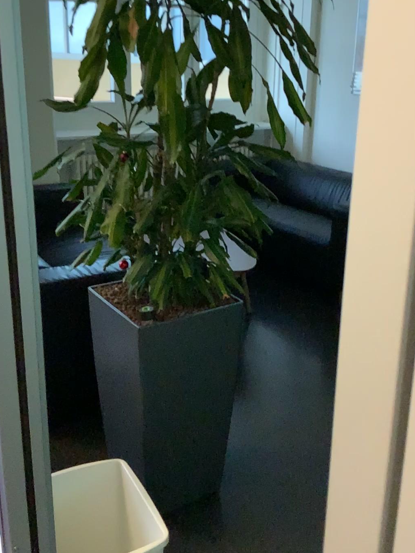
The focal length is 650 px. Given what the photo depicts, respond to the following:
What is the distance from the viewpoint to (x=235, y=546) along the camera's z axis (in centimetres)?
214

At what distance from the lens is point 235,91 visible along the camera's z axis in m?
1.82

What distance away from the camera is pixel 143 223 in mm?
2057

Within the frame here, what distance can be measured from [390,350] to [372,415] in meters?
0.05

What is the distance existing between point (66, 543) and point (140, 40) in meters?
1.44

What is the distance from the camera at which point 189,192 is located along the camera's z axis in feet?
6.38

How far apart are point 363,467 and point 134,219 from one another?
1.70 meters

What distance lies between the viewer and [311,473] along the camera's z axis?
8.01 feet

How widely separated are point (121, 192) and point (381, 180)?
1656 mm

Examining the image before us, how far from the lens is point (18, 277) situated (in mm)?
1270

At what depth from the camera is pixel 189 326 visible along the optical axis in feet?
6.71

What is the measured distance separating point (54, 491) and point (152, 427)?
368 mm

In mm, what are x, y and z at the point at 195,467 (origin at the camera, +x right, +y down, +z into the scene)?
(-42, 663, 2305)

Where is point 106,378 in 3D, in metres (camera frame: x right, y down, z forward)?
(-0.35, 0.35, 2.29)

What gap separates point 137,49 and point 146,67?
0.05 meters

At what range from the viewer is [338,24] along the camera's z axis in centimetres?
483

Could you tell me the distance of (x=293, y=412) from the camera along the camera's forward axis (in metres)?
2.84

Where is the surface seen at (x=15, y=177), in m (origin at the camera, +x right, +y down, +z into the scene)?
(-0.36, -0.18, 1.20)
